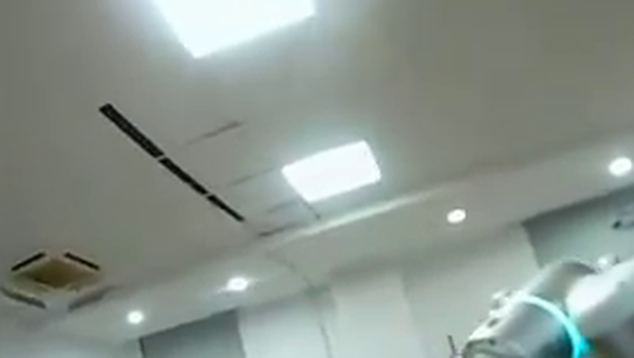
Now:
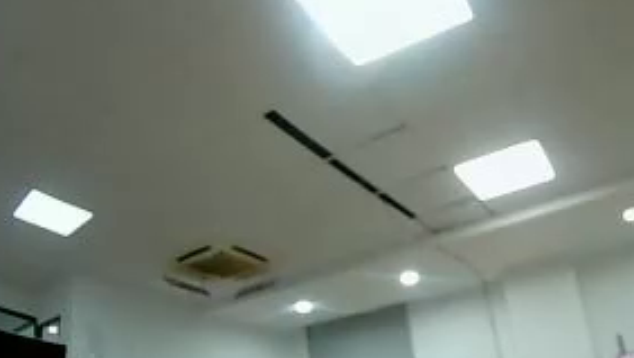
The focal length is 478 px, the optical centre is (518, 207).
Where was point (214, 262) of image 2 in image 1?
[47, 271]
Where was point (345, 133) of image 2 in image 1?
[177, 131]
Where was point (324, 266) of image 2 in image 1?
[156, 273]
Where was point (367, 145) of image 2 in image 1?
[198, 143]
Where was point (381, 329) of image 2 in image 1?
[212, 339]
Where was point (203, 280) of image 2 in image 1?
[38, 291]
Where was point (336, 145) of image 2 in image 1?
[168, 143]
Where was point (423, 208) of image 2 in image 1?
[251, 210]
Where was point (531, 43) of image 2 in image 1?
[369, 42]
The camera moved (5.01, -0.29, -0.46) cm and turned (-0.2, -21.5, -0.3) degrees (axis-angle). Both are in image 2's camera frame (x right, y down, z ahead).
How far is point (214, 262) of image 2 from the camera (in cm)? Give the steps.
Match in image 1: (47, 271)
Lens distortion: too large to triangulate
Estimated depth ≈ 355.7 cm
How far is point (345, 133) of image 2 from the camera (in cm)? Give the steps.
Match in image 1: (177, 131)
Lens distortion: too large to triangulate
Estimated depth ≈ 254.7 cm
